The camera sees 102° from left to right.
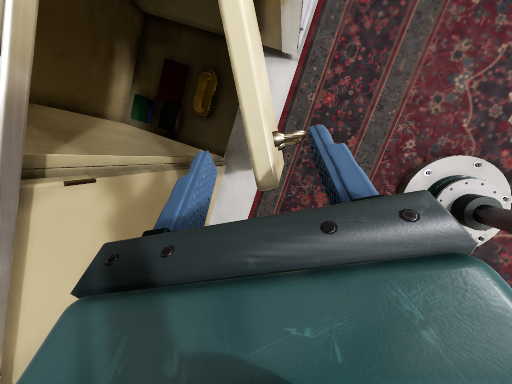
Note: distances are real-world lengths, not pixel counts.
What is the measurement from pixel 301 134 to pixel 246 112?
6.9 cm

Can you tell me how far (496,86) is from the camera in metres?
0.76

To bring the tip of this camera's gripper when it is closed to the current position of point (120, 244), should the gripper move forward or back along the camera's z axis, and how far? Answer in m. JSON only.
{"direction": "back", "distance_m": 0.074}

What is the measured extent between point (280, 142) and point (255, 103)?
0.06 metres

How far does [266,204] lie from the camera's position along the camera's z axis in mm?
949

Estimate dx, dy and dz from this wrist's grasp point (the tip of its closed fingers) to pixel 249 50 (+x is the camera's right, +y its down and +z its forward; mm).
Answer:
(-7, -65, -11)

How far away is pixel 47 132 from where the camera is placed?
0.30 meters

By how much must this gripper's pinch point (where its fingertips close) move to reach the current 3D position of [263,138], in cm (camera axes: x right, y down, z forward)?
(0.3, -0.8, -0.4)

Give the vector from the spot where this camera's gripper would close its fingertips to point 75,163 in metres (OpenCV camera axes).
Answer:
(-0.215, -0.004, 0.097)

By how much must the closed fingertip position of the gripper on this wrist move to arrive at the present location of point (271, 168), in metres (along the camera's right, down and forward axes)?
(0.008, 0.012, -0.001)

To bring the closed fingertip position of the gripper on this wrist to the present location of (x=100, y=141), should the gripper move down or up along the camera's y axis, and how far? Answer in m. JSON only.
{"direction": "up", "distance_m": 0.057}

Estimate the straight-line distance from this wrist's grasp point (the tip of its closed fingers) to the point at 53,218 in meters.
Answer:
0.24

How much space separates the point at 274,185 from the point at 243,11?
11.6 cm

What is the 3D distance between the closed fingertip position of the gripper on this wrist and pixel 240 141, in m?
0.80

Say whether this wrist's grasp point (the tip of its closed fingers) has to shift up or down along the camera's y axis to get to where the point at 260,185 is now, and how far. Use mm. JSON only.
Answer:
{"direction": "down", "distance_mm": 24}

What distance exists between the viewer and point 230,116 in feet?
2.63

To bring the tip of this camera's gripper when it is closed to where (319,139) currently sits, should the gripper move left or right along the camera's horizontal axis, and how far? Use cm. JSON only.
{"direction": "right", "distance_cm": 3.4}

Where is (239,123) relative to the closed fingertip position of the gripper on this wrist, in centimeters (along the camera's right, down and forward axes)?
(-7.5, -27.0, 76.5)

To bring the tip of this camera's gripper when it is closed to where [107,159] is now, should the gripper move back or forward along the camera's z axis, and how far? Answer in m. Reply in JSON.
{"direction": "forward", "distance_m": 0.139}

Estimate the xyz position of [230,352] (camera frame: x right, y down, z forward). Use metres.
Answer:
(-0.005, 0.032, 0.042)
